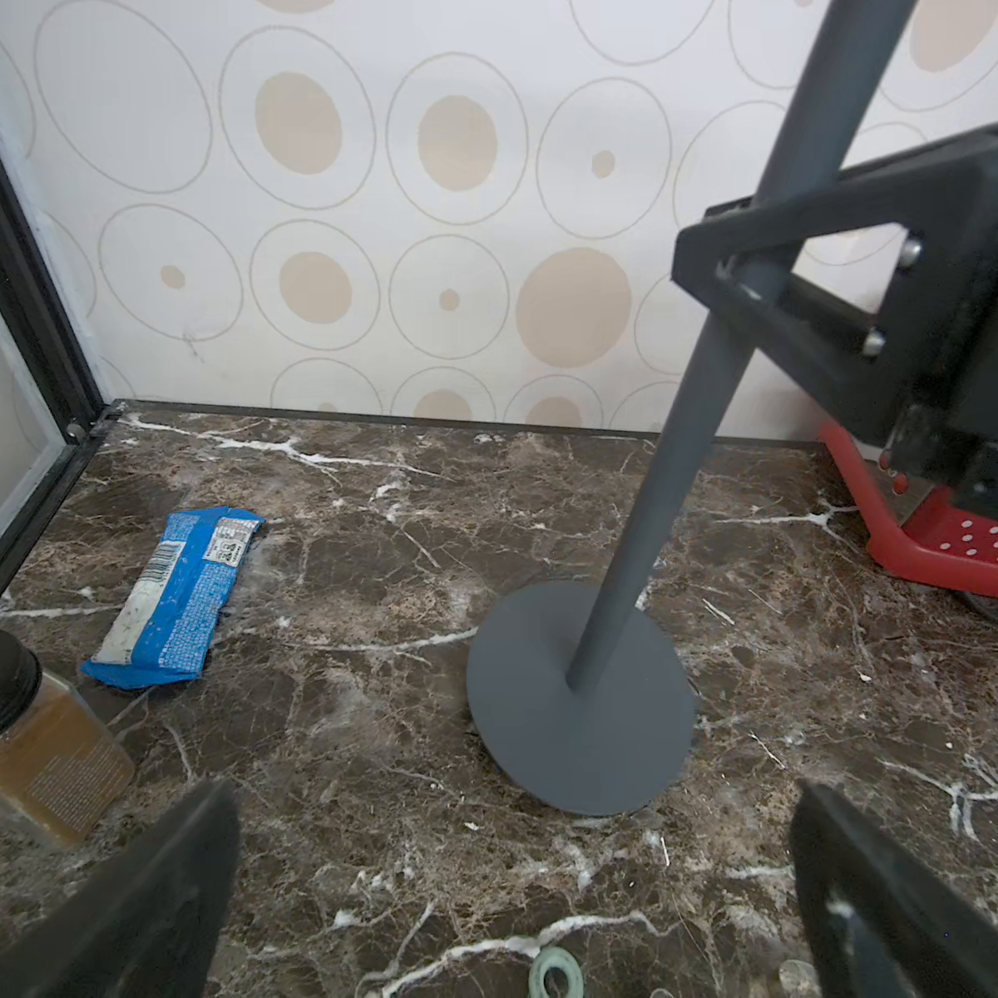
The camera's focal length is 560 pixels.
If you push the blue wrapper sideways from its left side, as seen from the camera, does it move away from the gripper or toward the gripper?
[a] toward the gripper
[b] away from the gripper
[a]
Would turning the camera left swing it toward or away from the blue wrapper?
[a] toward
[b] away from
[a]
